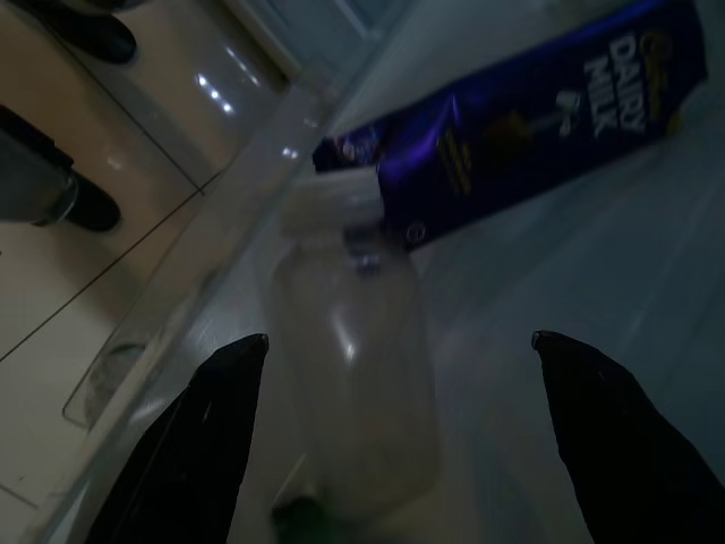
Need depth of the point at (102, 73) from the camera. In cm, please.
71.9 cm
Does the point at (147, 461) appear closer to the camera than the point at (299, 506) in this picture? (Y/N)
Y
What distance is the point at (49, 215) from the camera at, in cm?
43.7 cm
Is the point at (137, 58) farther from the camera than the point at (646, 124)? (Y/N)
Y
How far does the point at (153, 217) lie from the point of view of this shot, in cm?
77.3 cm
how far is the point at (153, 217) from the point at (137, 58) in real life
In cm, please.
25.7 cm
